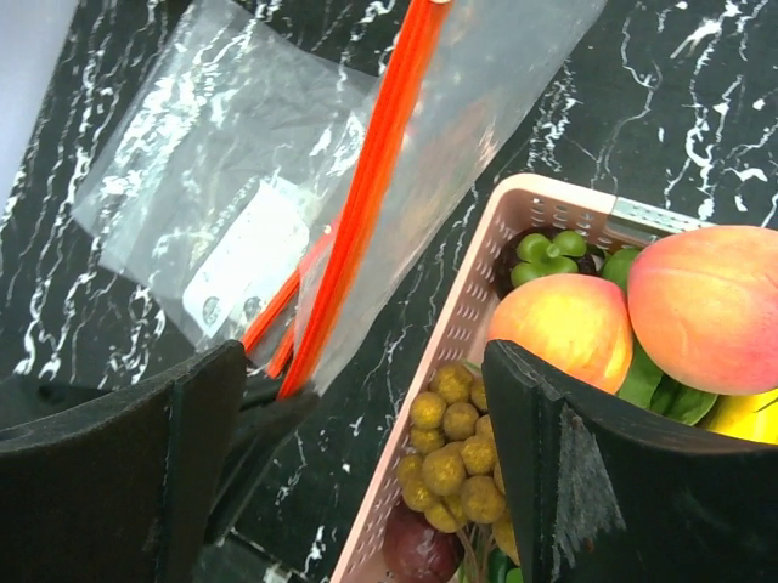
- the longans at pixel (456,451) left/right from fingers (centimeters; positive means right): 4.2
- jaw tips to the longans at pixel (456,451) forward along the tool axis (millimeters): 10
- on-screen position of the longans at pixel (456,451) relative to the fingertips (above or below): below
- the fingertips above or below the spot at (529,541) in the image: above
